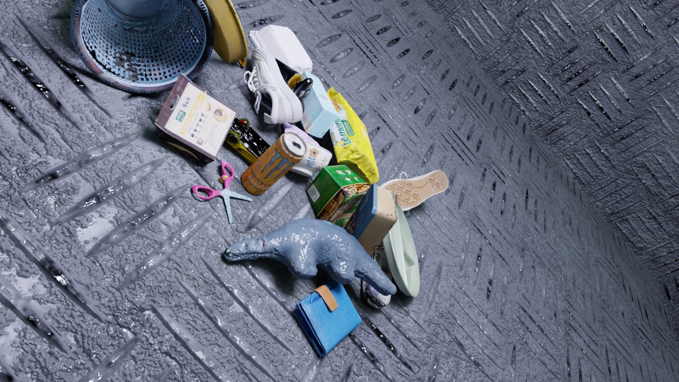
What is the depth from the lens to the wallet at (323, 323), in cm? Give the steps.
Opposite edges: (314, 290), (342, 339)
Physical size across the view ≈ 10.6 cm
Size in the image = √((342 - 314)² + (339 - 290)²) = 56 px
Focal length ≈ 490 px
Depth = focal length × physical size / size in the image = 490 × 10.6 / 56 = 92.8 cm
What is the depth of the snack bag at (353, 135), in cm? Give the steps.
Opposite edges: (338, 91), (362, 178)
Physical size across the view ≈ 22.4 cm
Size in the image = √((362 - 338)² + (178 - 91)²) = 90 px
Depth = focal length × physical size / size in the image = 490 × 22.4 / 90 = 122.0 cm
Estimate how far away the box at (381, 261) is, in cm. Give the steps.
Opposite edges: (380, 243), (377, 308)
Physical size across the view ≈ 14.3 cm
Size in the image = √((380 - 377)² + (308 - 243)²) = 65 px
Depth = focal length × physical size / size in the image = 490 × 14.3 / 65 = 107.8 cm
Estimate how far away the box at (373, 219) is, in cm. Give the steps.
Opposite edges: (391, 191), (358, 241)
Physical size across the view ≈ 12.5 cm
Size in the image = √((391 - 358)² + (241 - 191)²) = 60 px
Depth = focal length × physical size / size in the image = 490 × 12.5 / 60 = 102.1 cm
